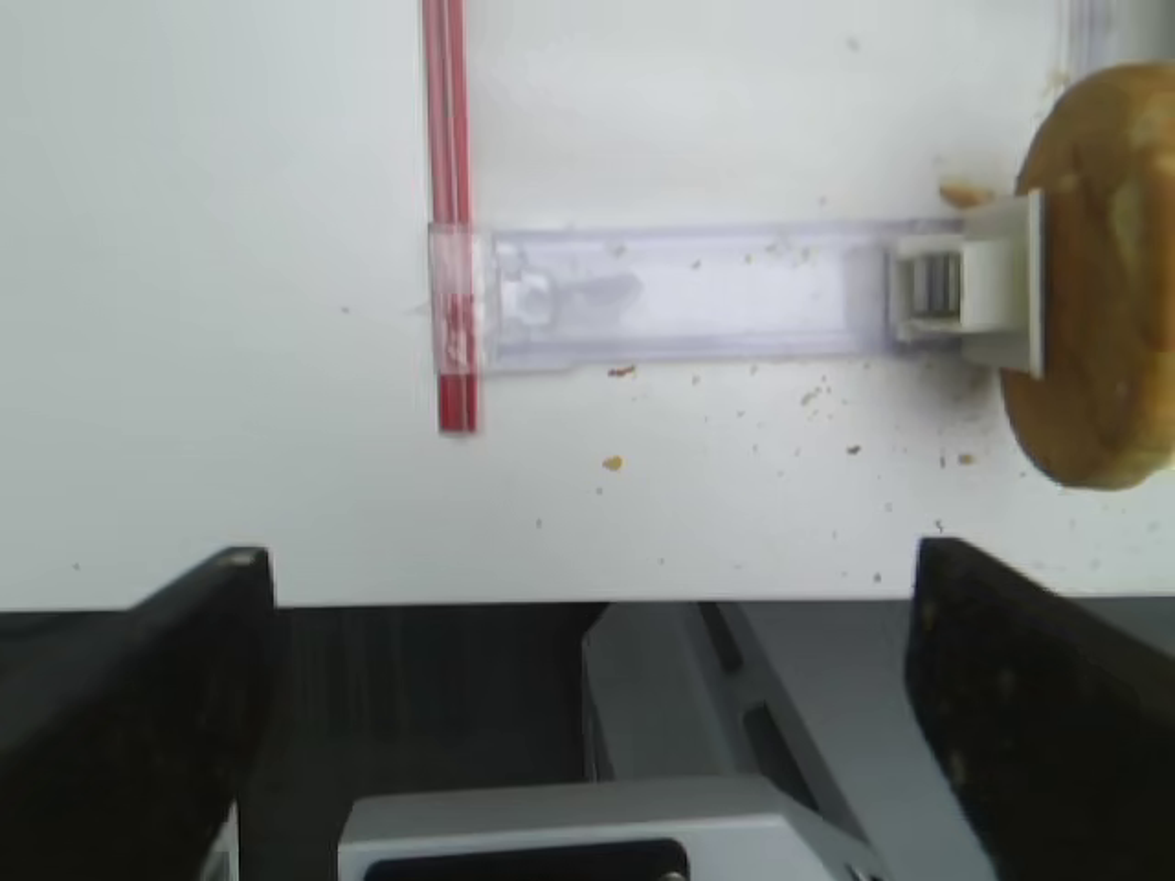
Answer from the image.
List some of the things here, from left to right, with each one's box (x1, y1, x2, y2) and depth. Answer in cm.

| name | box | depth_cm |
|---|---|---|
| red stick | [422, 0, 479, 433] | 23.6 |
| white plastic clip | [889, 191, 1045, 378] | 19.8 |

